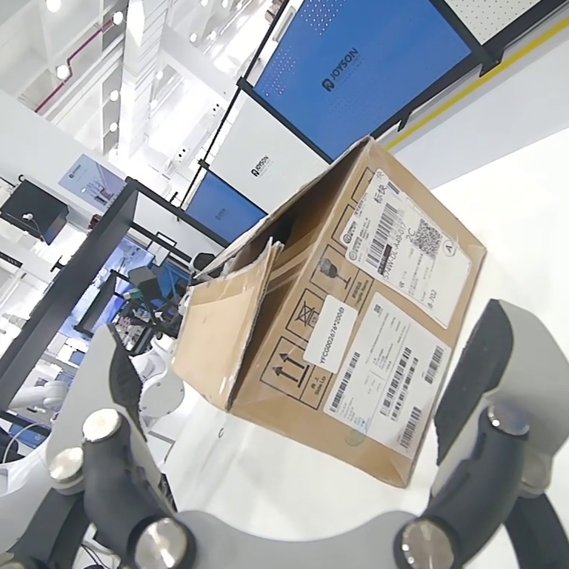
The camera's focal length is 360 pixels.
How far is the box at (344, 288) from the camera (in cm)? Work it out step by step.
Real span ~ 23.3 cm
Endpoints: (279, 434), (400, 164)
Span in pixels = sqrt((400 - 279)**2 + (434 - 164)**2) = 296 px
Distance = focal length * real span / span in pixels = 360 * 23.3 / 296 = 28.3 cm
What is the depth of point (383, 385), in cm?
27.7
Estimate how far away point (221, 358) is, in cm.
27.3
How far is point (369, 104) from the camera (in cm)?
265.9
